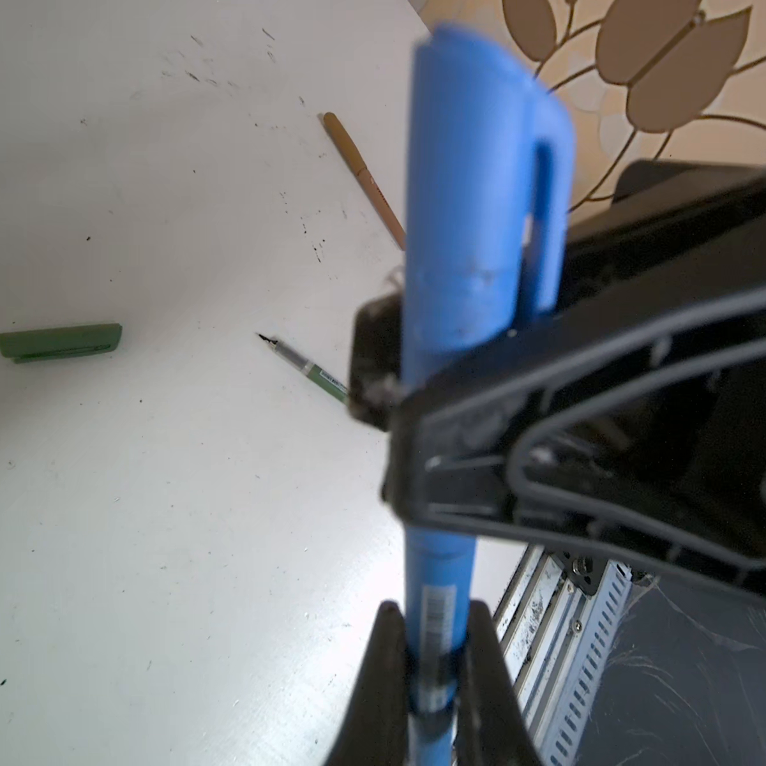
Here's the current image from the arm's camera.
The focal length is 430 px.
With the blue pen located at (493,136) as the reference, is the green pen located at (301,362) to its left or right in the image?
Left.

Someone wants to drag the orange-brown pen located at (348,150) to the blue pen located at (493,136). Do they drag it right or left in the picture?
Right.

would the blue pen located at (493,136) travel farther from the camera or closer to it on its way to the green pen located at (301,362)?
Farther.

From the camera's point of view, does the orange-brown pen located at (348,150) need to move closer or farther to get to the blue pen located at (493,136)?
Closer.

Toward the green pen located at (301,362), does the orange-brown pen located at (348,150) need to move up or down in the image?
Down.

